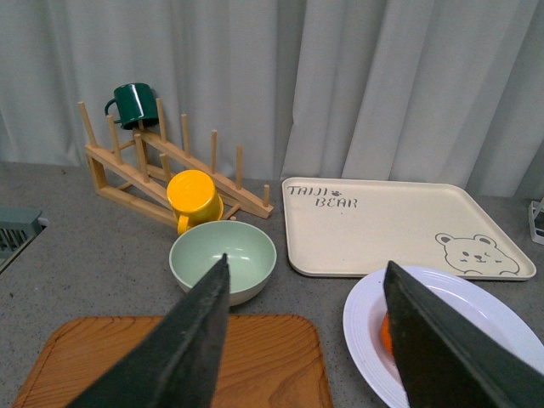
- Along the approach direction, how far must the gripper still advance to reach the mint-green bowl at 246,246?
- Approximately 32.0 centimetres
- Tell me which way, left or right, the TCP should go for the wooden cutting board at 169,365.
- Left
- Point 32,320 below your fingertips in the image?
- Yes
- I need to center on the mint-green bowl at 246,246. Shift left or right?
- Left
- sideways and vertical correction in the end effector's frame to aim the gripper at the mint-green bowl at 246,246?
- 4.5 centimetres to the left and 22.6 centimetres down
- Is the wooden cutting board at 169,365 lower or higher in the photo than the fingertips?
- Lower
